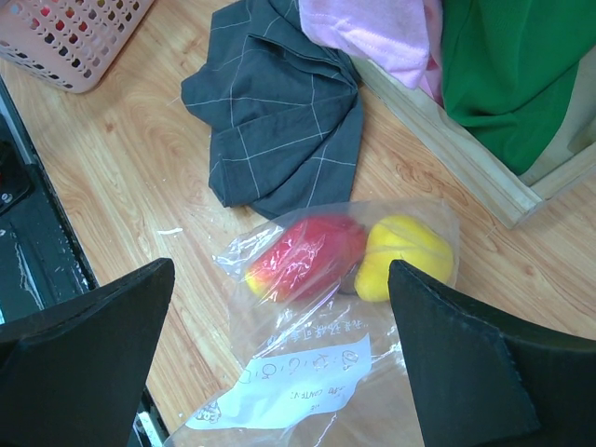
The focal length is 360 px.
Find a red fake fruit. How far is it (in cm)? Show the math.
Pixel: (318, 250)
Endpoints: (268, 300), (350, 218)
Apparent size = √((350 - 268)² + (300 - 218)²) = 116 px
Actual size ≈ 10.4 cm
Depth = focal length · actual size / apparent size = 360 · 10.4 / 116 = 32.3 cm
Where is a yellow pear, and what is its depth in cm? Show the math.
Pixel: (400, 237)
Endpoints: (360, 266), (445, 240)
Apparent size = √((445 - 360)² + (266 - 240)²) = 89 px
Actual size ≈ 7.6 cm
Depth = focal length · actual size / apparent size = 360 · 7.6 / 89 = 30.7 cm
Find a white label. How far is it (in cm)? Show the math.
Pixel: (280, 390)
Endpoints: (272, 357), (287, 427)
Apparent size = √((287 - 272)² + (427 - 357)²) = 72 px
Actual size ≈ 4.3 cm
Depth = focal length · actual size / apparent size = 360 · 4.3 / 72 = 21.5 cm
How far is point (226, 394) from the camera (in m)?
0.24
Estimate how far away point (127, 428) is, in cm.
11.1
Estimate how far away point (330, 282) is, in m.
0.33
